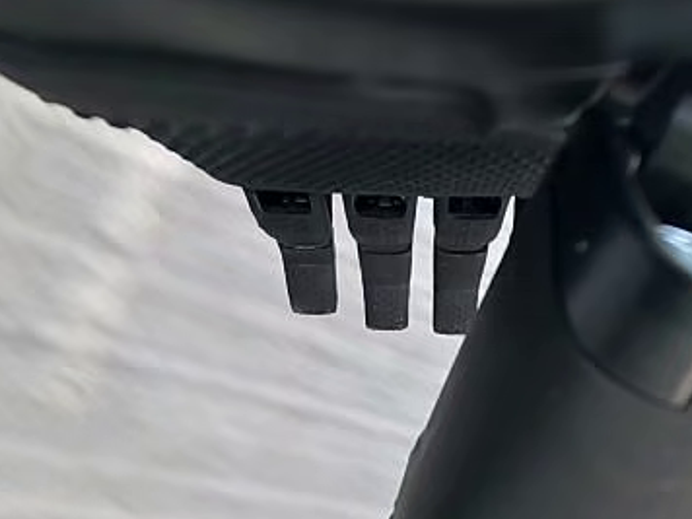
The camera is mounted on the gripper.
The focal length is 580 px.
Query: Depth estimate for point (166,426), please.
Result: 23.9 in.
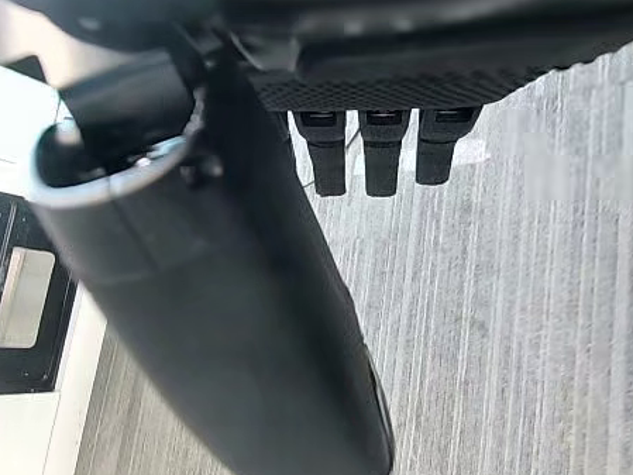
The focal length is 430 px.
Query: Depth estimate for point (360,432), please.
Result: 3.1 in.
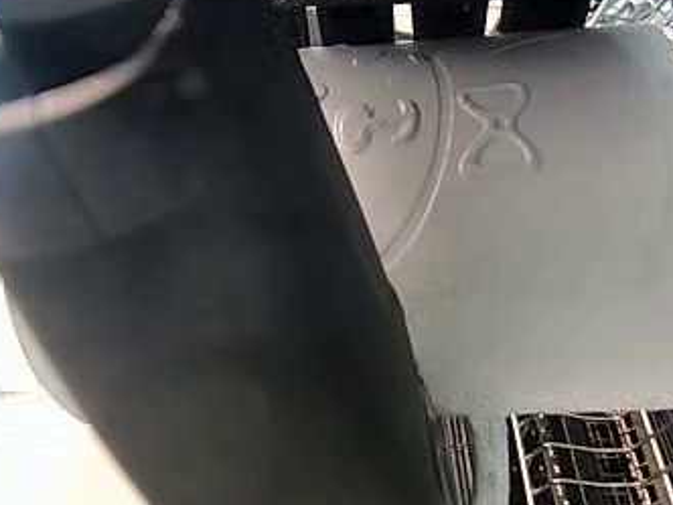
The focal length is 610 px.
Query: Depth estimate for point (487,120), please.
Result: 3.2 in.
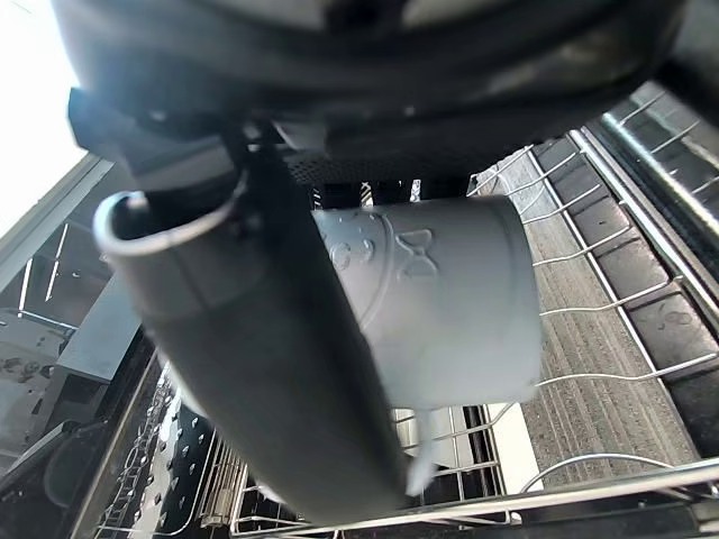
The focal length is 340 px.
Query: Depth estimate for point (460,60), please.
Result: 1.7 in.
